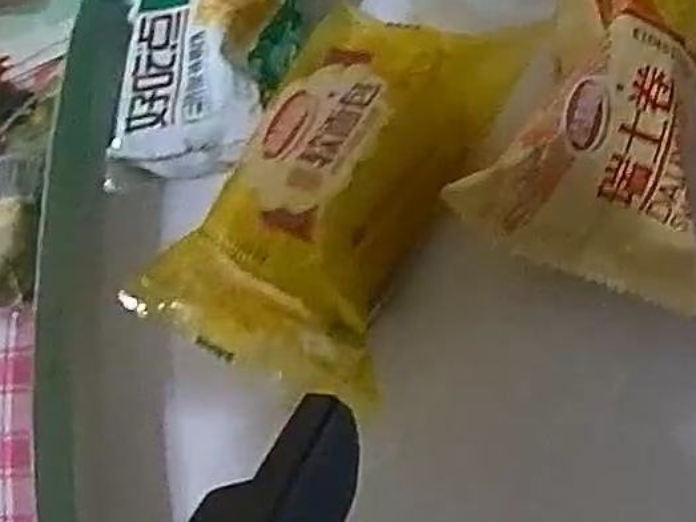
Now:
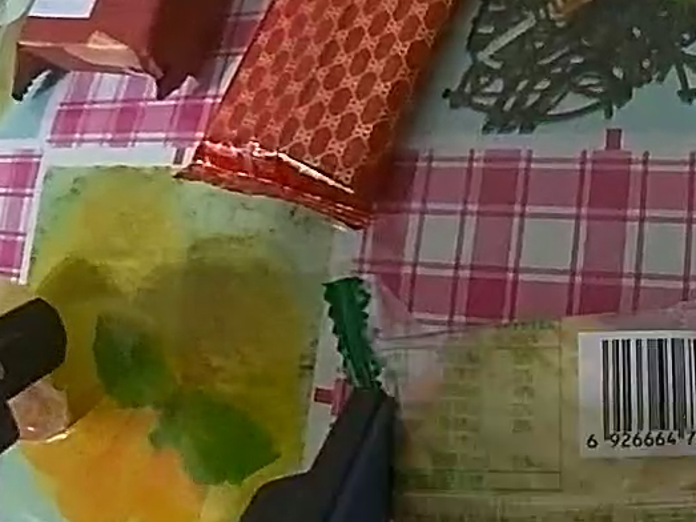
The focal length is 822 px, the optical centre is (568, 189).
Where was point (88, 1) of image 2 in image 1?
out of view
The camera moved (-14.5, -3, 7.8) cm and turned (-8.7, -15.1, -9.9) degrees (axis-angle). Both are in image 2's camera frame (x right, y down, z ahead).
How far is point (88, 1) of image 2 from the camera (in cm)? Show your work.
Match in image 1: out of view, so can't triangulate
Depth ≈ 21.2 cm
